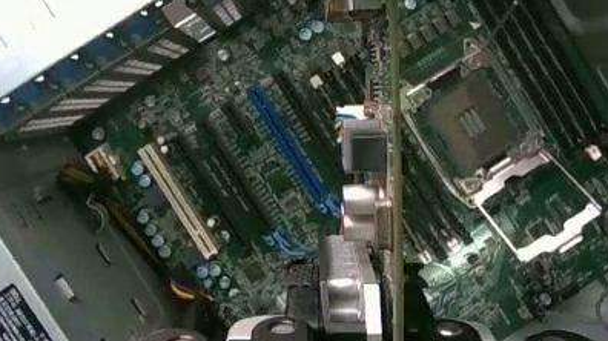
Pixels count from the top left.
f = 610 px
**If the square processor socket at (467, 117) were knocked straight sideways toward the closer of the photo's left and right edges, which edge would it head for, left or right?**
right

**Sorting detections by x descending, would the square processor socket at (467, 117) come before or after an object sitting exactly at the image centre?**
before

